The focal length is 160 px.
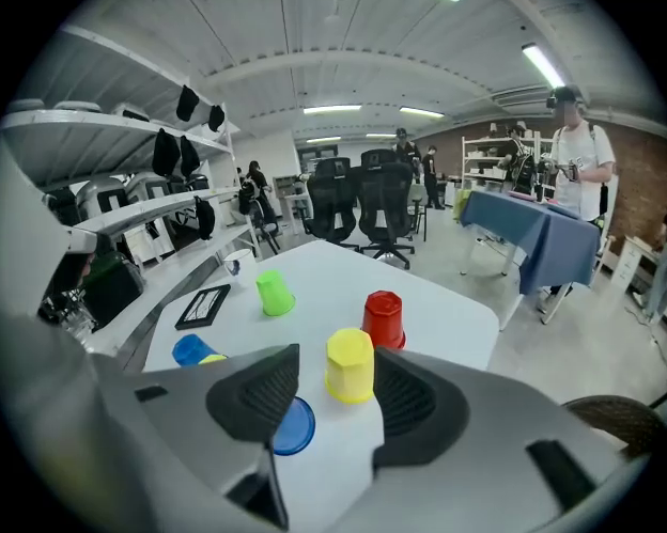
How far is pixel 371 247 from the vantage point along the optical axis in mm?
1880

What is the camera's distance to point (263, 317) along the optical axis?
312mm

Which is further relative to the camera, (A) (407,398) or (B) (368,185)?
(B) (368,185)

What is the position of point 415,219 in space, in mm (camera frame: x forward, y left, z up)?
(1487, -823, 478)

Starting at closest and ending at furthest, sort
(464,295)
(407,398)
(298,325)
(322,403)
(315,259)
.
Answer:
1. (407,398)
2. (322,403)
3. (298,325)
4. (315,259)
5. (464,295)

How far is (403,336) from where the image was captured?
223 millimetres

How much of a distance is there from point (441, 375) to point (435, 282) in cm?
154.3

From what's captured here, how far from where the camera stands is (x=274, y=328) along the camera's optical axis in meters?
0.285

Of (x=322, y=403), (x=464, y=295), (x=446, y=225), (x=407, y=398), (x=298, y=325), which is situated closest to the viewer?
(x=407, y=398)

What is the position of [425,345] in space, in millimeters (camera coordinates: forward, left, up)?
(208, -139, -119)

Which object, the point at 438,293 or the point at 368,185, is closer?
the point at 438,293

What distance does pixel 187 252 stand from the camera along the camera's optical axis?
1.052 metres

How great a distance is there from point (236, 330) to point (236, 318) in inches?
1.48

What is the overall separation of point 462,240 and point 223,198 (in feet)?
18.885

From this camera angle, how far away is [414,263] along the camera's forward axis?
1.641 m

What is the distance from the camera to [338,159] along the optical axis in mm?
1170

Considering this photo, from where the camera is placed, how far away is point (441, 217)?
3103mm

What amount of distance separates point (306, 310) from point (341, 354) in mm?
183

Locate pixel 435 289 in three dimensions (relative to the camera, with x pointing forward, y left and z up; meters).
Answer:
(0.305, -0.216, -0.050)

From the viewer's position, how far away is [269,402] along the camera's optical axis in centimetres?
6.4

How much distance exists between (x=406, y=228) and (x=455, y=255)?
2.959ft

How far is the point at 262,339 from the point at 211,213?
1045mm

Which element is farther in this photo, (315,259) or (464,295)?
(464,295)
